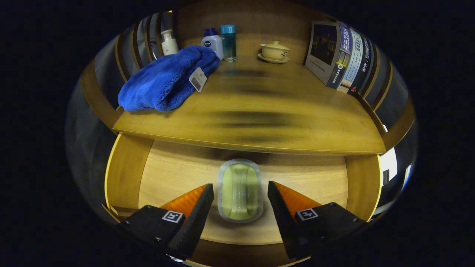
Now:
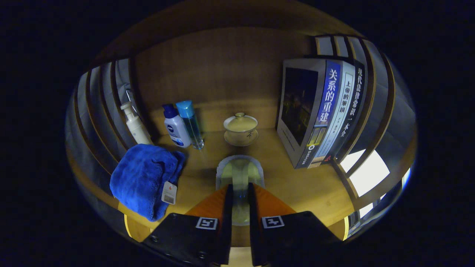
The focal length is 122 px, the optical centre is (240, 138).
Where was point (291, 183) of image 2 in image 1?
[325, 94]
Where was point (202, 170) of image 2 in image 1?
[236, 73]
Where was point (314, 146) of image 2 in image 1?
[342, 66]
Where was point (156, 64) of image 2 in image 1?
[199, 8]
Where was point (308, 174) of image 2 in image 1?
[338, 95]
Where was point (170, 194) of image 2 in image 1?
[199, 80]
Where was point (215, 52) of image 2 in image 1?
[257, 5]
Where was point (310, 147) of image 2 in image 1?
[339, 66]
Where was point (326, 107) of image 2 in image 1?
[346, 42]
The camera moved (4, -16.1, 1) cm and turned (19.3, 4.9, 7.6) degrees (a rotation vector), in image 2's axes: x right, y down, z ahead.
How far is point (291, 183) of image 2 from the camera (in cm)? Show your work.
Same point in image 1: (325, 94)
Lens distortion: too large to triangulate
Depth by eye ≈ 22.1 cm
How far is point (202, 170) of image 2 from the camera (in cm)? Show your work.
Same point in image 1: (236, 73)
Lens distortion: too large to triangulate
Depth by eye ≈ 26.2 cm
